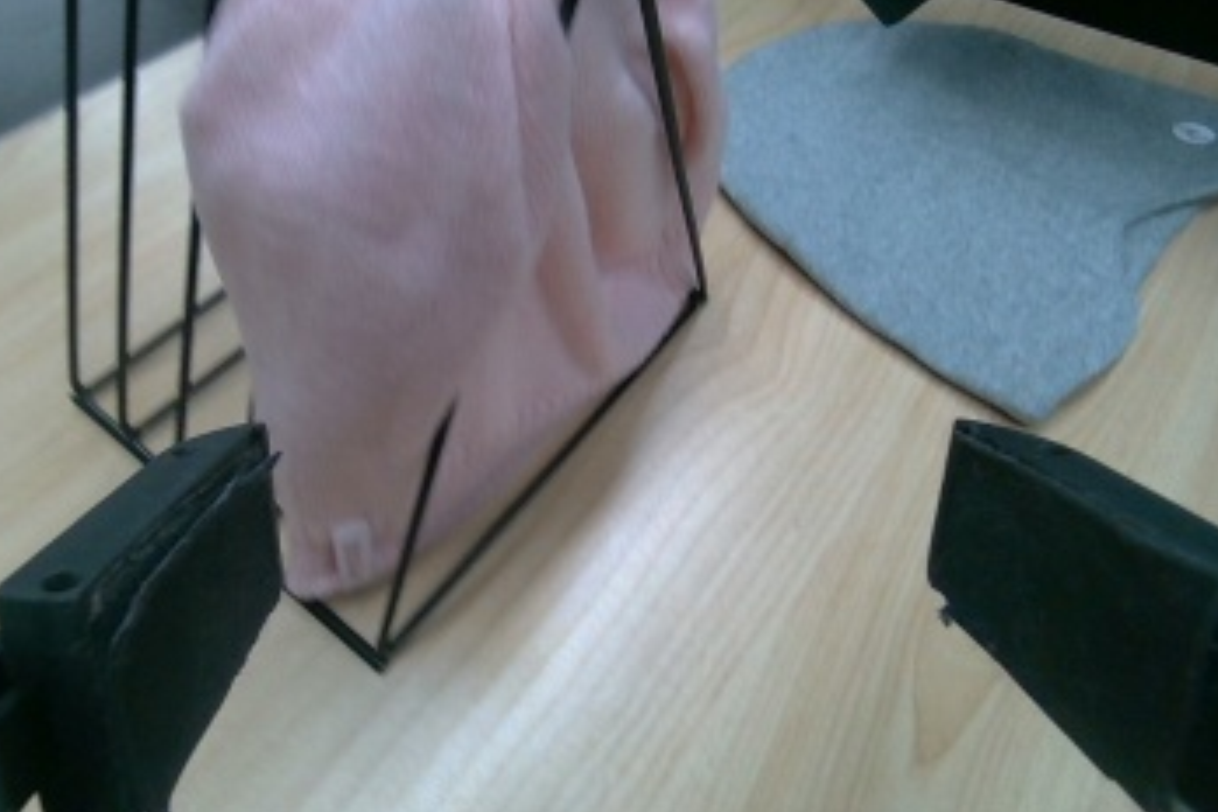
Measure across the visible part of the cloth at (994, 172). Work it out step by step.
Physical span ≈ 21.2 cm
Opposite edges: (793, 39), (1145, 273)
Span in the image = √((1145 - 793)² + (273 - 39)²) = 423 px
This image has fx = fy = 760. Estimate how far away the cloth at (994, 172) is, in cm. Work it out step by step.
Distance from the camera = focal length · physical span / span in the image = 760 · 21.2 / 423 = 38.1 cm
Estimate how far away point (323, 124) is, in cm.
13.3
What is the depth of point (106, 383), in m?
0.286
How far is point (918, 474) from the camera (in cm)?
26.7
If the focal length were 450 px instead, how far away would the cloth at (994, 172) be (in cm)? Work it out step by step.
Distance from the camera = focal length · physical span / span in the image = 450 · 21.2 / 423 = 22.6 cm
